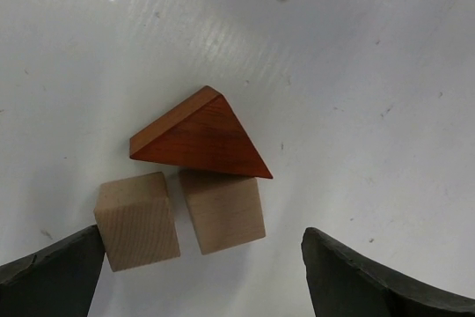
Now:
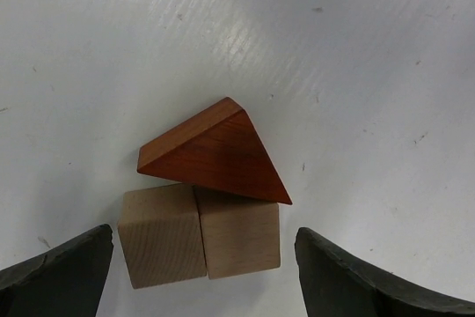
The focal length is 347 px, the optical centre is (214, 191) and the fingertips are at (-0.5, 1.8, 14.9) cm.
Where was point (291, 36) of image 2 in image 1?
[260, 26]
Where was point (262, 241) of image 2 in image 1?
[247, 214]
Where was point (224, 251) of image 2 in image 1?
[212, 227]
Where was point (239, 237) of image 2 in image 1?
[225, 212]
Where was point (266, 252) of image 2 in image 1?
[252, 224]
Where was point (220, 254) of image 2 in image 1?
[208, 230]
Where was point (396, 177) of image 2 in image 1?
[368, 149]
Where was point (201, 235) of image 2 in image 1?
[189, 214]
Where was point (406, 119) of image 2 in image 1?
[372, 95]
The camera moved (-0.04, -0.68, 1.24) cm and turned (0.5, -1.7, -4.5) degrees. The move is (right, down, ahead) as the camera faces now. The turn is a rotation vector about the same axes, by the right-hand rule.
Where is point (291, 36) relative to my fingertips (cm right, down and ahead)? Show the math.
Same point in image 1: (260, 26)
Lens distortion: small
Corrected for the turn = (260, 26) rotated by (-0.5, 1.7, 4.5) degrees = (283, 33)
Disparity in x = 283 − 291 = -8 px, too small to triangulate
Depth by eye ≈ 13.3 cm
Right of the camera = (x − centre x) × depth / focal length = (291 − 214) × 13.3 / 347 = 3.0 cm
Down from the camera = (y − centre y) × depth / focal length = (36 − 191) × 13.3 / 347 = -5.9 cm
From the fingertips = (right, down, depth) − fingertips = (3.0, -5.9, 13.3) − (-0.5, 1.8, 14.9) = (3.5, -7.7, -1.6) cm
Between the fingers? no
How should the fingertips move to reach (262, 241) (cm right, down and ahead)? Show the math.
Same point in image 1: (247, 214)
Lens distortion: small
Corrected for the turn = (247, 214) rotated by (-0.5, 1.7, 4.5) degrees = (255, 220)
Disparity in y = 220 − 241 = -21 px
Pixels from centre = 220 − 191 = 29 px
Depth = (focal length × move down − pixels from centre × move ahead) / disparity = (347 × (-0.68) − 29 × 1.24) / (-21) = (-235.96 − 35.96) / (-21) = -271.92 / (-21) = 12.9 cm
Right of the camera = (x − centre x) × depth / focal length = (262 − 214) × 12.9 / 347 = 1.8 cm
Down from the camera = (y − centre y) × depth / focal length = (241 − 191) × 12.9 / 347 = 1.9 cm
From the fingertips = (right, down, depth) − fingertips = (1.8, 1.9, 12.9) − (-0.5, 1.8, 14.9) = (2.3, 0.1, -2.0) cm
Between the fingers? maybe
